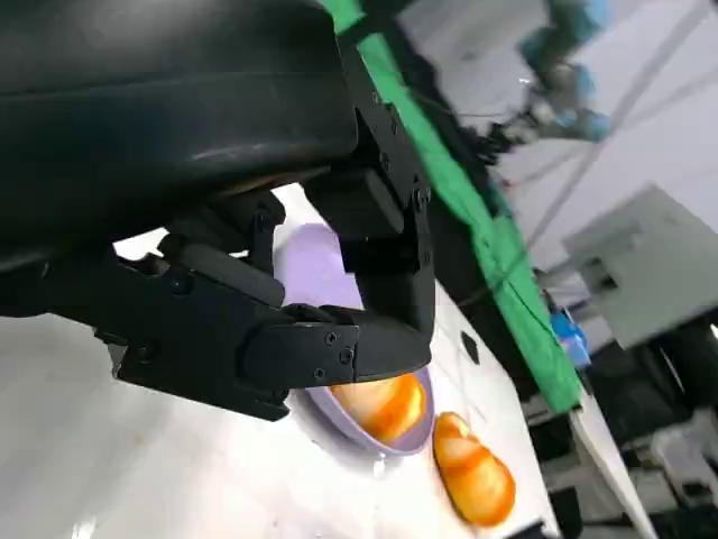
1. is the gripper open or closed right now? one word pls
Open
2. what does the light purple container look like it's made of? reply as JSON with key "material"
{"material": "plastic"}
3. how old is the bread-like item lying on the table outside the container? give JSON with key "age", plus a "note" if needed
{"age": null, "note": "can't tell its age from a photo"}
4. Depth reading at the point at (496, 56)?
Looks like 1.51 m.
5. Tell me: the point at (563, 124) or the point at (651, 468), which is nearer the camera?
The point at (563, 124) is closer.
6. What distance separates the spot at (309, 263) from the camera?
0.37 m.
